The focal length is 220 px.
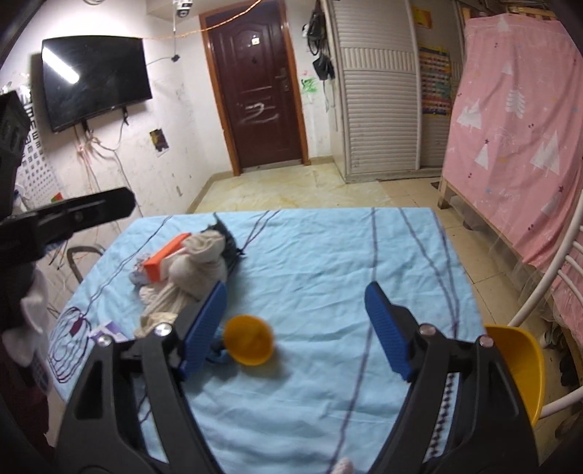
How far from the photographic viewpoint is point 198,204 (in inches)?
85.39

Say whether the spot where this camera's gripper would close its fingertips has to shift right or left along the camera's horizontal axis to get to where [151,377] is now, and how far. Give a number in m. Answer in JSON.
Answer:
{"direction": "left", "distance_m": 0.044}

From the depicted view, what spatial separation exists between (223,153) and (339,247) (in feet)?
8.371

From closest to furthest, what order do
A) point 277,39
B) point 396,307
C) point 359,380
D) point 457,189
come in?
point 396,307, point 359,380, point 457,189, point 277,39

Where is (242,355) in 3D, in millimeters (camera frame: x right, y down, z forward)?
(-43, 102, 158)

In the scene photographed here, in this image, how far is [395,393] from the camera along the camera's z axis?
0.126 meters

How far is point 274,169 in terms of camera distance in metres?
2.576

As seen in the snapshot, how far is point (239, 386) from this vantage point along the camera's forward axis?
148mm

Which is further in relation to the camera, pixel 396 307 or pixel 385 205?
pixel 385 205

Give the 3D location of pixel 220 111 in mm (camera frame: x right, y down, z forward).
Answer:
(-823, -1313, 2138)

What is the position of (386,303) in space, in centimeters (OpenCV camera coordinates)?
(4.2, 3.4, 9.5)

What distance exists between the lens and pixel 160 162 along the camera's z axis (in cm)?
153.2

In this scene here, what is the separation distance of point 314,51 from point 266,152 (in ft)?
4.337

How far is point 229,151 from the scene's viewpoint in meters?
2.430

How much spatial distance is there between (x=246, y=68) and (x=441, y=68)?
1.987 metres

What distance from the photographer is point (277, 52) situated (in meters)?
1.821

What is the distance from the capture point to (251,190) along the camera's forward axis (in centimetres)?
222.7

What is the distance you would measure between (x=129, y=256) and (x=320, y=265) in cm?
32.6

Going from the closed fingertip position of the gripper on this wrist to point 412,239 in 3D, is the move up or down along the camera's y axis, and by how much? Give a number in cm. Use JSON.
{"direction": "up", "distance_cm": 2.4}

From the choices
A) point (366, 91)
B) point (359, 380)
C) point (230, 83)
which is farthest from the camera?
point (230, 83)

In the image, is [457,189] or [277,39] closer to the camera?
[457,189]

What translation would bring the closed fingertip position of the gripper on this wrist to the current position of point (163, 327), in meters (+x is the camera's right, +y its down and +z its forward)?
(-0.050, 0.000, -0.062)

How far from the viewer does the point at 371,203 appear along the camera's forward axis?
173.8 cm

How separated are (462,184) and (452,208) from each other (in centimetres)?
37.8

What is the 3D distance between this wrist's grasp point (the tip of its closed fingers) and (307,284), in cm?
10.5

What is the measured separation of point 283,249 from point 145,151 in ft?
5.373

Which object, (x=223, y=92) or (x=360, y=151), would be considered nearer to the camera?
(x=360, y=151)
